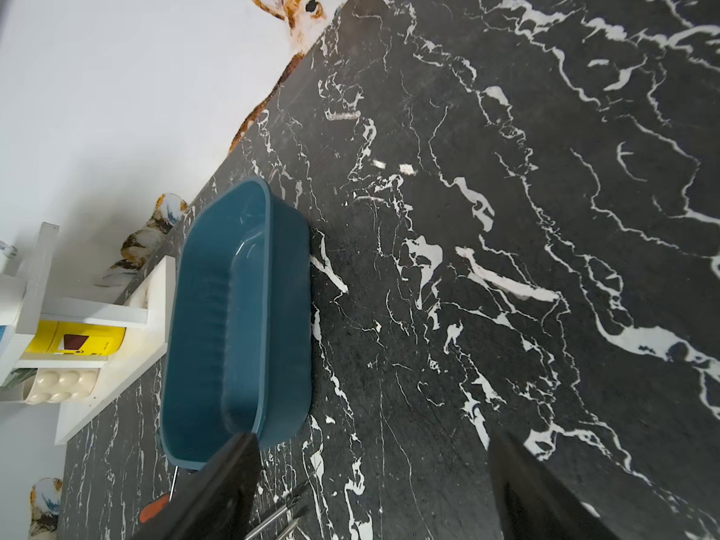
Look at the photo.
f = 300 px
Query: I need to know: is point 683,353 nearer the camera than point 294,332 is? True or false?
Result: True.
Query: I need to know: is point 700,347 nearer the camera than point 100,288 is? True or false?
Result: True.
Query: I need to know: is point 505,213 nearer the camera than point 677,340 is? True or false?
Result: False.
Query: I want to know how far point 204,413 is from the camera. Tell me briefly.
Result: Maybe 13.1 in.
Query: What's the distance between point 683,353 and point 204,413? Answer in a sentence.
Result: The distance is about 15.4 in.
